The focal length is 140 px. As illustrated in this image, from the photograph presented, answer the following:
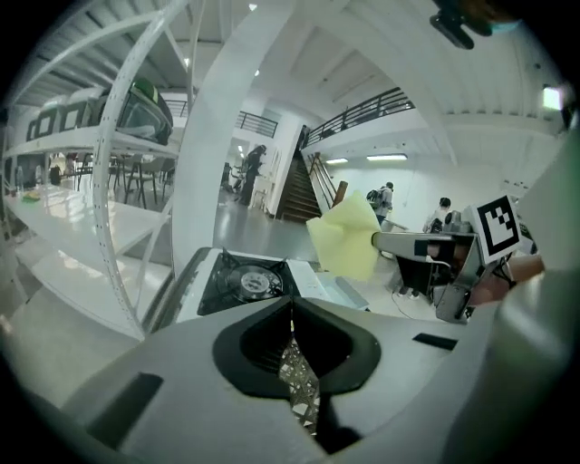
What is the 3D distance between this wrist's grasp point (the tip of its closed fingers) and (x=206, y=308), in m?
0.201

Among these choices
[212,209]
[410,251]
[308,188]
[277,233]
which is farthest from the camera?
[308,188]

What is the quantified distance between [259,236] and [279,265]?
180.4cm

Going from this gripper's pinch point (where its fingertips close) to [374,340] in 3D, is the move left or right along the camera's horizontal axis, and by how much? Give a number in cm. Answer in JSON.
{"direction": "right", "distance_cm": 3.0}

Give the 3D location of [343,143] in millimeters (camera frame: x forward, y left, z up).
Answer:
(3319, -1502, 2417)

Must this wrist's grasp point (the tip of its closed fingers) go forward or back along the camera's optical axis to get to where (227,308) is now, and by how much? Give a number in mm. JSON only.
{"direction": "forward", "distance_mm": 111}

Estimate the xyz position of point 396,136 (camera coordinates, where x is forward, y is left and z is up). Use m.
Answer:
(2.007, -2.149, 1.880)

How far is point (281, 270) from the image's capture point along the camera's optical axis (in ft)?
1.291

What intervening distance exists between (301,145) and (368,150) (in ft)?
9.753

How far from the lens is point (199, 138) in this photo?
55.9 centimetres

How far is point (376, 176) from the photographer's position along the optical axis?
126.62 inches

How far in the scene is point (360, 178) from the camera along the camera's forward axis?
363.0 cm

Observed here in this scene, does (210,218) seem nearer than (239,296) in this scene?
No

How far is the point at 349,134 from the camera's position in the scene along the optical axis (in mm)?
3040

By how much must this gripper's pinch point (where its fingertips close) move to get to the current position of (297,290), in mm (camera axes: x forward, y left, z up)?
(218, -13, -100)

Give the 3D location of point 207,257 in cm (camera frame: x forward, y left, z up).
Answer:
(34.4, 22.6, -7.8)

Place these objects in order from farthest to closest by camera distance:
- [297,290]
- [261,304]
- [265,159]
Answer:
[265,159], [297,290], [261,304]

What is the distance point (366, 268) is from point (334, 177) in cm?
480.8

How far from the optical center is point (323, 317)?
7.0 cm

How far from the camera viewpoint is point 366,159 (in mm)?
3489

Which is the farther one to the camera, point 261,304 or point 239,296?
point 239,296

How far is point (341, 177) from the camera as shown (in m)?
4.180

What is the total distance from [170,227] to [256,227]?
1.761m

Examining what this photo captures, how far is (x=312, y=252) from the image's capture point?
2190 millimetres

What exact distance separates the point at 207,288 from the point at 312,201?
3.678 metres

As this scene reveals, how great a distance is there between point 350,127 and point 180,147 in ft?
13.232

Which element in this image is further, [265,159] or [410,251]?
[265,159]
